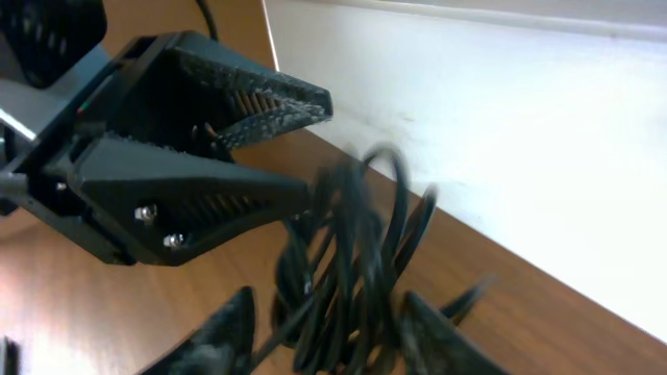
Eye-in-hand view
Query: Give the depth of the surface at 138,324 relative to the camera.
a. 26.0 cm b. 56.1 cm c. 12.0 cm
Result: b
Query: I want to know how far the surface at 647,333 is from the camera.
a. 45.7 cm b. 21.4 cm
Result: a
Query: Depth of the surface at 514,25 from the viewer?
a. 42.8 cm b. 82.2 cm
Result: a
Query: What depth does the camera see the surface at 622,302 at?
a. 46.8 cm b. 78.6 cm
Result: a
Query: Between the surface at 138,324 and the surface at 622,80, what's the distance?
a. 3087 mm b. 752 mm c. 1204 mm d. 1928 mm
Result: b
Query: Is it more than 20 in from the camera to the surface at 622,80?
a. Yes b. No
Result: b
